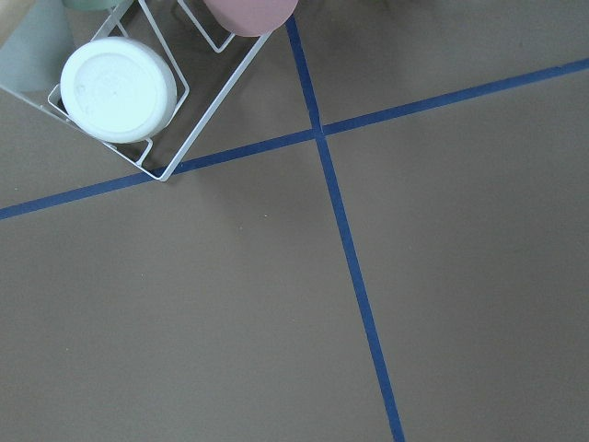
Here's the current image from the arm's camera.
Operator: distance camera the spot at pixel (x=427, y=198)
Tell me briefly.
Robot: 39.6 cm or so.
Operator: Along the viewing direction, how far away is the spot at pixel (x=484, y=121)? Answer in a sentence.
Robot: The depth is 39.8 cm.
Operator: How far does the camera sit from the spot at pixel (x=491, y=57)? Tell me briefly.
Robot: Maybe 39.9 cm.
